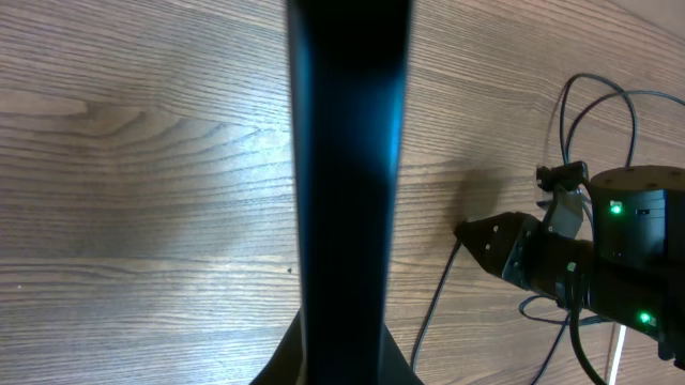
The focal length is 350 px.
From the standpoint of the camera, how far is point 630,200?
0.231 m

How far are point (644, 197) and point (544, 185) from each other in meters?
0.124

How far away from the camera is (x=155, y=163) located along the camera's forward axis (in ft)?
0.943

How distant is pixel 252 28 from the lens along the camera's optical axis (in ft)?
1.001

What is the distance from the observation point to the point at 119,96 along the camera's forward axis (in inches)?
10.71

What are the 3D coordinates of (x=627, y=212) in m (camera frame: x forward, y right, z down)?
(0.234, 0.194, 0.013)

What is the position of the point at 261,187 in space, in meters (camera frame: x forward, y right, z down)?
(0.325, -0.077, -0.005)

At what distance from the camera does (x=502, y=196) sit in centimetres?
44.9

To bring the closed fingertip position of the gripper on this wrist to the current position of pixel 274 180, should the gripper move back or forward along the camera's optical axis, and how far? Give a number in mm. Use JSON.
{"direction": "forward", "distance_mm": 234}

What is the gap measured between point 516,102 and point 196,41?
37.4cm

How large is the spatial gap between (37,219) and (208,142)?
0.449 feet

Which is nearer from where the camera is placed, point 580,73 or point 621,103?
point 580,73

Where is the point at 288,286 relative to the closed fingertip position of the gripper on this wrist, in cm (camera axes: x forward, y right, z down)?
(25.1, -5.4, 5.9)

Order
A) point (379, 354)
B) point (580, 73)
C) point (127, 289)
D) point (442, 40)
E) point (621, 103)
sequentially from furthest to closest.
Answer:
point (621, 103), point (580, 73), point (442, 40), point (127, 289), point (379, 354)

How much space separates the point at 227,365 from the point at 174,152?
0.674 feet

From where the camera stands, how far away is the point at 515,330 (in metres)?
0.490

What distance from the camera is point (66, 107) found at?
260 millimetres

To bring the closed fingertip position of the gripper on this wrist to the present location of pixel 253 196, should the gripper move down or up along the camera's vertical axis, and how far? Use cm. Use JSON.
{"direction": "up", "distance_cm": 3.1}

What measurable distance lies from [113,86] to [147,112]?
0.097 ft

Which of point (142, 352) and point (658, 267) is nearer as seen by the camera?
point (658, 267)

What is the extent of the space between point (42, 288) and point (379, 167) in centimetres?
33.2

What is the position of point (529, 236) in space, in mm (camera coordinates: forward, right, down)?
(324, 174, 41)

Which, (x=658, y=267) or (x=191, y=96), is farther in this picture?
(x=191, y=96)

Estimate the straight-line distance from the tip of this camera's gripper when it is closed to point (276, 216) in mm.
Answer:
247

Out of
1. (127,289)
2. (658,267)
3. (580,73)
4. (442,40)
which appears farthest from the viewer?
(580,73)

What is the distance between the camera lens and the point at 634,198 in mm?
230

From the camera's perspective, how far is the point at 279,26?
31.4cm
